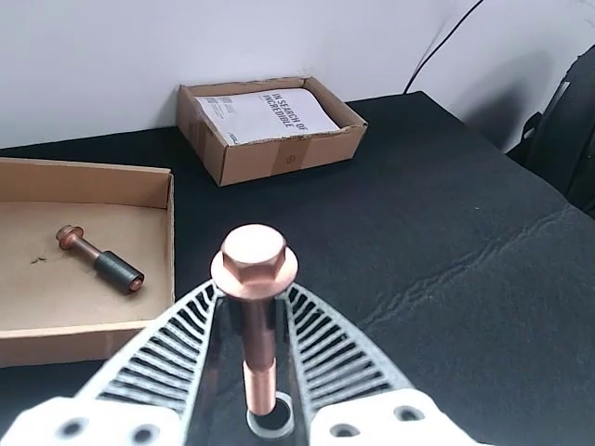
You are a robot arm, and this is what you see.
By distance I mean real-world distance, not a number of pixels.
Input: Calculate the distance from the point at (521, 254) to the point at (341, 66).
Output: 40.4 centimetres
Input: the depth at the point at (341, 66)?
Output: 70.3 centimetres
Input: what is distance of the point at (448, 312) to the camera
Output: 41.7 centimetres
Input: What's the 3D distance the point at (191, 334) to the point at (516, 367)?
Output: 36.7 centimetres
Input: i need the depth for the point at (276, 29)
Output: 59.5 centimetres
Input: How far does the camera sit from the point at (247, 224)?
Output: 47.8 centimetres
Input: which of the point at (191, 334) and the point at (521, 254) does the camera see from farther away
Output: the point at (521, 254)
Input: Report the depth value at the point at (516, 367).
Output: 37.5 centimetres
